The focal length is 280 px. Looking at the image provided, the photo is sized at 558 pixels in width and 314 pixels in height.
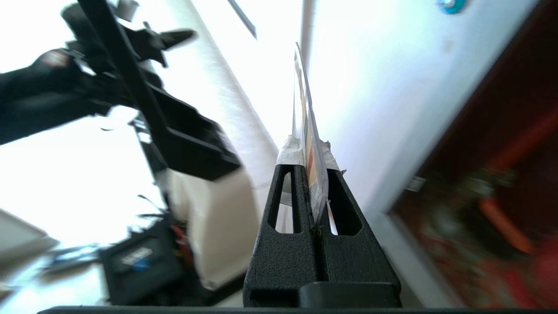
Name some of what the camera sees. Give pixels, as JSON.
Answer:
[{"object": "inspection card", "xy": [308, 126]}]

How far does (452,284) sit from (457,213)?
117mm

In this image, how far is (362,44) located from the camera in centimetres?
74.7

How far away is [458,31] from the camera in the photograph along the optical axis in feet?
1.637

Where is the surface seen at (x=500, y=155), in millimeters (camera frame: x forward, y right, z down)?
(362, 286, -3)

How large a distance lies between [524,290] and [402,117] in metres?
0.436

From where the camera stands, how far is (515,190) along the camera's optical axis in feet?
1.205

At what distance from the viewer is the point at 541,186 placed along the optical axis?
13.80 inches

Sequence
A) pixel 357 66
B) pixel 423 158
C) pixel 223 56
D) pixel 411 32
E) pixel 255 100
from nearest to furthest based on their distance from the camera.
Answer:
pixel 423 158
pixel 411 32
pixel 357 66
pixel 255 100
pixel 223 56

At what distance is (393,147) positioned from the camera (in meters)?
0.766

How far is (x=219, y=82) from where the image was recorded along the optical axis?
7.554ft

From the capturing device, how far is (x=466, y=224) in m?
0.461

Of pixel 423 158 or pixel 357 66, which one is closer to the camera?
pixel 423 158

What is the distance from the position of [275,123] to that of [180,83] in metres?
1.197

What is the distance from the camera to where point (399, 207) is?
0.523 meters

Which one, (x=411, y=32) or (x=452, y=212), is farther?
(x=411, y=32)

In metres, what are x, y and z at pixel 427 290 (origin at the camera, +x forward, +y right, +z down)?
(0.474, 0.250, 0.225)

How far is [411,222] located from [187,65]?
2.451 metres
